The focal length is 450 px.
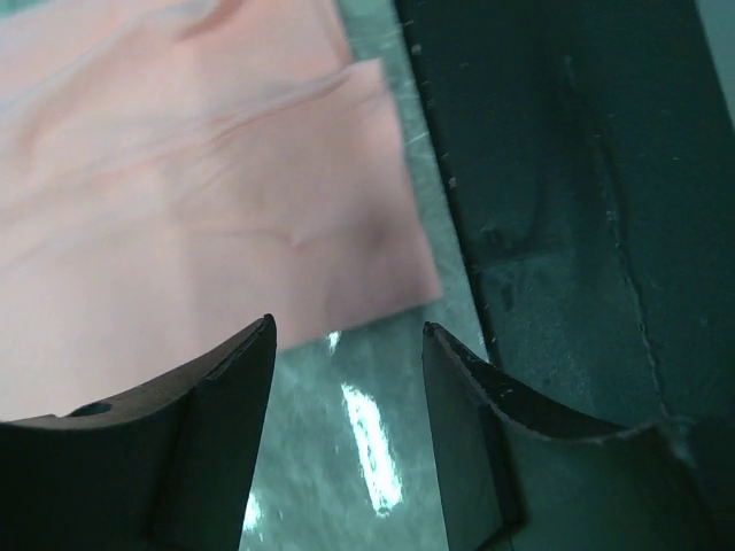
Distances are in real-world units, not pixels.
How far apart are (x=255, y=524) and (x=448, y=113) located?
0.219m

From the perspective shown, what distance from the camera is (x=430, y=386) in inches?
5.42

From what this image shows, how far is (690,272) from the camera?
0.191 m

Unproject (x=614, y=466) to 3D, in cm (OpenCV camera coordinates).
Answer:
(2.3, 1.7, 4.1)

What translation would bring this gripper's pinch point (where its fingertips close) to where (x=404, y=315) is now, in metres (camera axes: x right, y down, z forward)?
(0.024, -0.001, 0.061)

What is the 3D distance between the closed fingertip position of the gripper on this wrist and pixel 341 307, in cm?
6.5

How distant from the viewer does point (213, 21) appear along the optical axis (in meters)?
0.220

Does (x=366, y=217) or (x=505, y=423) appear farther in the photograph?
(x=366, y=217)

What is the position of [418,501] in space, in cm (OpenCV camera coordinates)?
(2.5, 10.5, 21.1)

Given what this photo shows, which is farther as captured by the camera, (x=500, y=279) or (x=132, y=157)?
(x=132, y=157)

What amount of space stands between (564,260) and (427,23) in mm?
125

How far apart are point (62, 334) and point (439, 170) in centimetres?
21.1

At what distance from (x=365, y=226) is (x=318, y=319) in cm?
5.0

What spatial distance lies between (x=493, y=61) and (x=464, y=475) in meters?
0.182

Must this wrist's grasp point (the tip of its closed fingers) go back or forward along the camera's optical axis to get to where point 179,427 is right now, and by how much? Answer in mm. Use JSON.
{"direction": "back", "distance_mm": 73}

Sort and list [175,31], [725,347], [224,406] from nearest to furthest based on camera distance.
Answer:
[224,406]
[725,347]
[175,31]

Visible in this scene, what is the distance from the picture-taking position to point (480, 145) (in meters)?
0.203

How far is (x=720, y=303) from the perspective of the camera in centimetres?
19.0

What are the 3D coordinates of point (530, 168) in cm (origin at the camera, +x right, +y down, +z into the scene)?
(7.3, -4.9, 20.0)

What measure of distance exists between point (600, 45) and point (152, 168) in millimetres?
218

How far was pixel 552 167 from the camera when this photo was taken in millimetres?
198

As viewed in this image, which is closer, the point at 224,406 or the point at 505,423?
the point at 505,423

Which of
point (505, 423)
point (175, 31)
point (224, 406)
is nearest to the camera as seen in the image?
point (505, 423)

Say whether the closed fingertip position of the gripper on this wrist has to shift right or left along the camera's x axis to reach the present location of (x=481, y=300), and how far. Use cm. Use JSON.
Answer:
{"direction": "right", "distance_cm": 5.9}

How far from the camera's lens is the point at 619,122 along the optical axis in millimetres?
194

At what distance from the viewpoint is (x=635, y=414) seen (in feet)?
0.642

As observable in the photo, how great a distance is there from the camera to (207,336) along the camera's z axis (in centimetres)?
22.3
